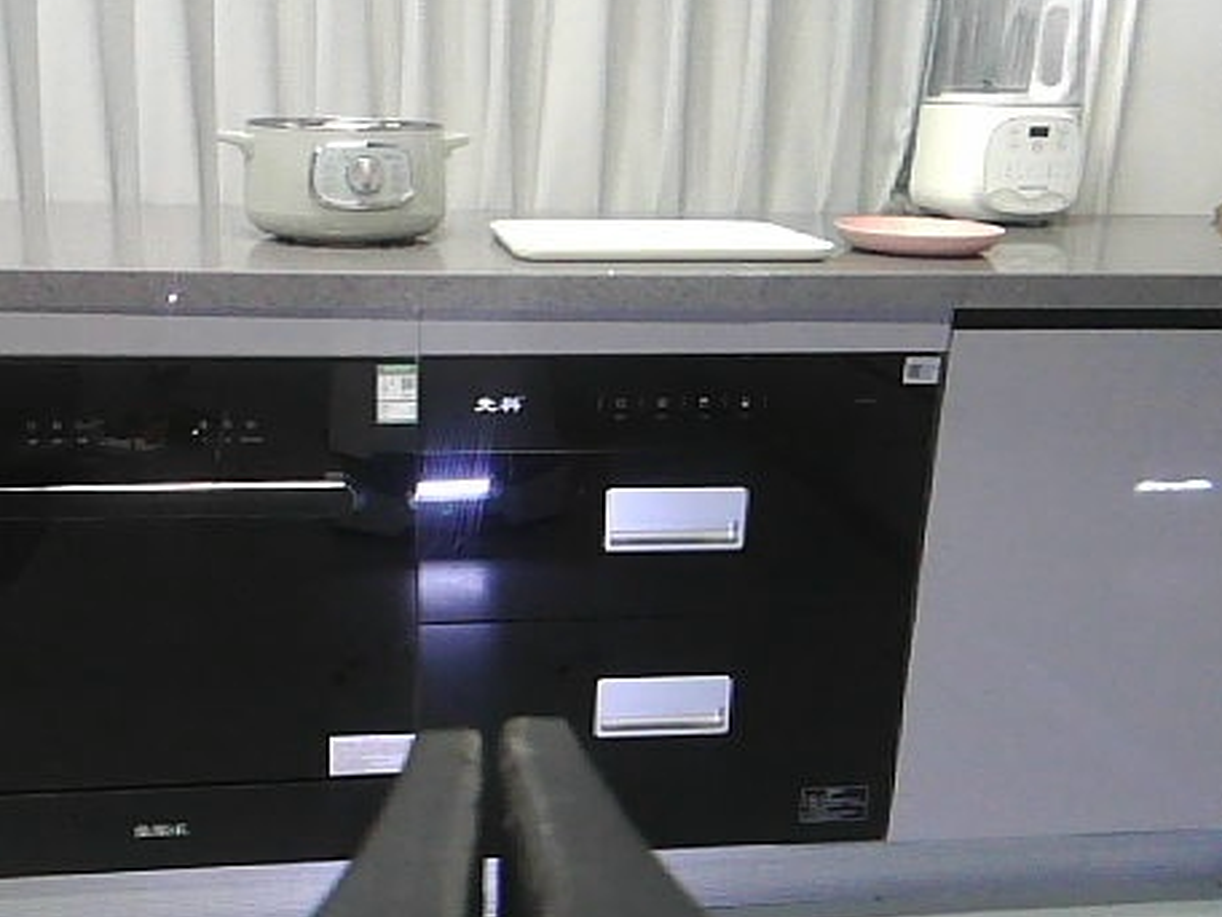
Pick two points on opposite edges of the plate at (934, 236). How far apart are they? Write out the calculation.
Physical span ≈ 17.8 cm
Endpoints: (839, 232), (997, 240)
Span in the image = √((997 - 839)² + (240 - 232)²) = 158 px
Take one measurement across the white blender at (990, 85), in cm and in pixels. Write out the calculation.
Physical span ≈ 22.1 cm
Endpoints: (925, 79), (1082, 94)
Span in the image = √((1082 - 925)² + (94 - 79)²) = 158 px
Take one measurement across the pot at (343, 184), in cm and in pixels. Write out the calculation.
Physical span ≈ 14.0 cm
Endpoints: (343, 119), (343, 242)
Span in the image = 242 - 119 = 123 px
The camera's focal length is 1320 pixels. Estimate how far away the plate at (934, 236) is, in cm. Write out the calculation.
Distance = focal length · physical span / span in the image = 1320 · 17.8 / 158 = 148.7 cm
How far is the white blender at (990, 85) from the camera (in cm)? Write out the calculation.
Distance = focal length · physical span / span in the image = 1320 · 22.1 / 158 = 184.6 cm
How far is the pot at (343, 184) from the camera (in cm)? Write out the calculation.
Distance = focal length · physical span / span in the image = 1320 · 14.0 / 123 = 150.2 cm
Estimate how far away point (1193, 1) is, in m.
1.987
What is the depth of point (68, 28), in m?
1.854
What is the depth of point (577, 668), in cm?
153.9
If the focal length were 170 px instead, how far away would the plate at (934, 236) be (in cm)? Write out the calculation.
Distance = focal length · physical span / span in the image = 170 · 17.8 / 158 = 19.2 cm
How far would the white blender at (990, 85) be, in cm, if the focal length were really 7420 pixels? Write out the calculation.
Distance = focal length · physical span / span in the image = 7420 · 22.1 / 158 = 1037.9 cm
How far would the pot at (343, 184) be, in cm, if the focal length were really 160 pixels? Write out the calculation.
Distance = focal length · physical span / span in the image = 160 · 14.0 / 123 = 18.2 cm
